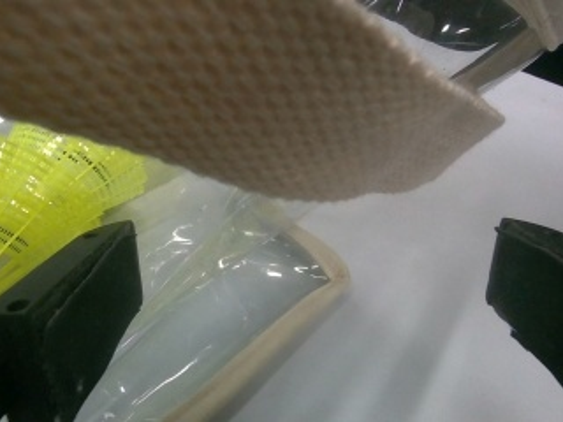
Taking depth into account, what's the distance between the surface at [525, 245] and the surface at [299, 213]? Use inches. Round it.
The distance is about 6 inches.
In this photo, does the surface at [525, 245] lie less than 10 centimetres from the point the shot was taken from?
yes
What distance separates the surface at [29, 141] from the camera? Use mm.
The depth is 153 millimetres.
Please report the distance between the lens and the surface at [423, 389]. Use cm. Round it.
16 centimetres from the camera.
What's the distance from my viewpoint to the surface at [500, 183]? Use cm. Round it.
About 30 centimetres.
